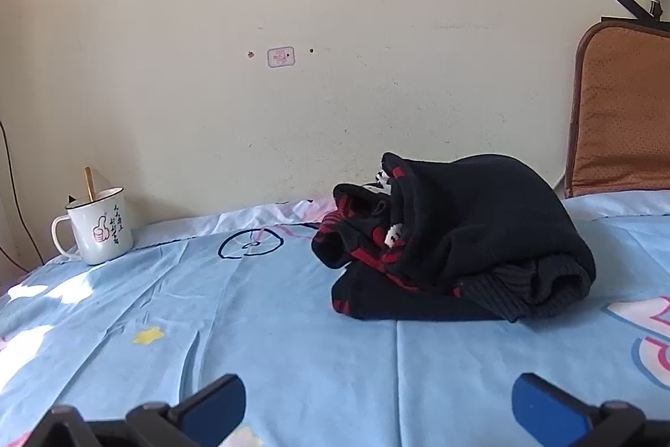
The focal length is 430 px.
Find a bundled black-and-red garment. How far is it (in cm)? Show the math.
Position in the image: (460, 241)
Edge pixels: (315, 236), (583, 239)
Apparent span = sqrt((583 - 315)**2 + (239 - 236)**2) = 268 px
Physical span ~ 19.9 cm
Depth = focal length * physical span / apparent span = 430 * 19.9 / 268 = 31.9 cm
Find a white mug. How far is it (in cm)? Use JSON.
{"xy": [96, 227], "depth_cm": 45.9}
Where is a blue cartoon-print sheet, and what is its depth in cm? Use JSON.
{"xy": [289, 344], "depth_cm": 28.7}
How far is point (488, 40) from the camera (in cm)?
44.8
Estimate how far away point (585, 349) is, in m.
0.248
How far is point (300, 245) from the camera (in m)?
0.448
